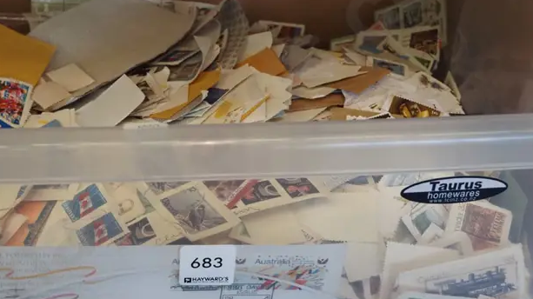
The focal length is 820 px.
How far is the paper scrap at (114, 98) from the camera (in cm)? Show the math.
Edges: (79, 126), (136, 84)
Real size: about 3.6 cm
Apparent size = sqrt((136 - 79)^2 + (126 - 84)^2) = 71 px
Depth = focal length * real size / apparent size = 820 * 3.6 / 71 = 41.6 cm
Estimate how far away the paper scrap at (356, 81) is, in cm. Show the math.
Edges: (340, 90), (387, 70)
Real size: about 3.1 cm
Apparent size = sqrt((387 - 340)^2 + (90 - 70)^2) = 51 px
Depth = focal length * real size / apparent size = 820 * 3.1 / 51 = 49.8 cm
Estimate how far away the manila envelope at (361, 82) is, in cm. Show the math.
Edges: (326, 84), (389, 71)
Real size: about 3.9 cm
Apparent size = sqrt((389 - 326)^2 + (84 - 71)^2) = 64 px
Depth = focal length * real size / apparent size = 820 * 3.9 / 64 = 50.0 cm
